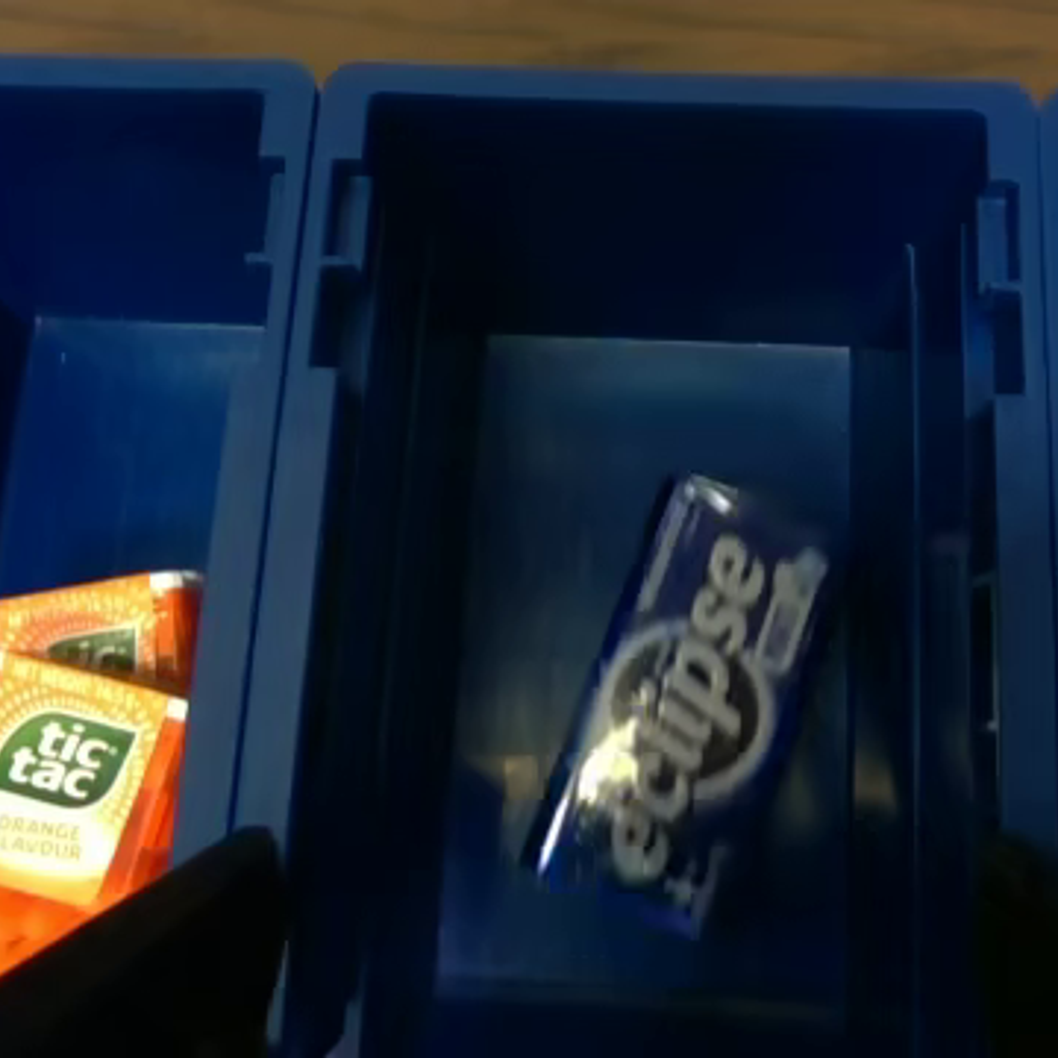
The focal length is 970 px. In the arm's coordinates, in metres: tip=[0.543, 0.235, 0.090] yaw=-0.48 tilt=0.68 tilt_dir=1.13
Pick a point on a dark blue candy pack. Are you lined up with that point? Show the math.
Dark blue candy pack: at (689, 706)
Spot straight below the gripper: (654, 788)
Offset right in the image: about 0.005 m
Offset up in the image: about 0.014 m
Image right, in the arm's axes = (cos(yaw), sin(yaw)) = (cos(-0.48), sin(-0.48)) = (0.887, -0.462)
Image up, in the arm's axes = (-sin(yaw), cos(yaw)) = (0.462, 0.887)
Move = offset right * image right + offset up * image up = 0.005 * (0.887, -0.462) + 0.014 * (0.462, 0.887) = (0.011, 0.010) m
New position = tip + move = (0.543, 0.235) + (0.011, 0.010) = (0.554, 0.245) m
Length of the move = sqrt(0.011^2 + 0.010^2) = 0.015 m
Lined up (within 0.02 m)? 0.015 < 0.02, so yes
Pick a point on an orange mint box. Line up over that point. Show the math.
Orange mint box: at (42, 794)
Spot straight below the gripper: (654, 788)
Offset right in the image: about -0.097 m
Offset up in the image: about -0.003 m
Image right, in the arm's axes = (cos(yaw), sin(yaw)) = (cos(-0.48), sin(-0.48)) = (0.887, -0.462)
Image up, in the arm's axes = (-sin(yaw), cos(yaw)) = (0.462, 0.887)
Move = offset right * image right + offset up * image up = -0.097 * (0.887, -0.462) + (-0.003) * (0.462, 0.887) = (-0.087, 0.042) m
New position = tip + move = (0.543, 0.235) + (-0.087, 0.042) = (0.456, 0.277) m
Length of the move = sqrt((-0.087)^2 + 0.042^2) = 0.097 m
Lined up already (within 0.02 m)? 0.097 >= 0.02, so no
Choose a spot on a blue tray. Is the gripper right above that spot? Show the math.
Blue tray: at (659, 104)
Spot straight below the gripper: (654, 788)
Offset right in the image: about -0.001 m
Offset up in the image: about 0.094 m
Image right, in the arm's axes = (cos(yaw), sin(yaw)) = (cos(-0.48), sin(-0.48)) = (0.887, -0.462)
Image up, in the arm's axes = (-sin(yaw), cos(yaw)) = (0.462, 0.887)
Move = offset right * image right + offset up * image up = -0.001 * (0.887, -0.462) + 0.094 * (0.462, 0.887) = (0.043, 0.084) m
New position = tip + move = (0.543, 0.235) + (0.043, 0.084) = (0.586, 0.319) m
Length of the move = sqrt(0.043^2 + 0.084^2) = 0.094 m
Lined up (within 0.02 m)? 0.094 >= 0.02, so no
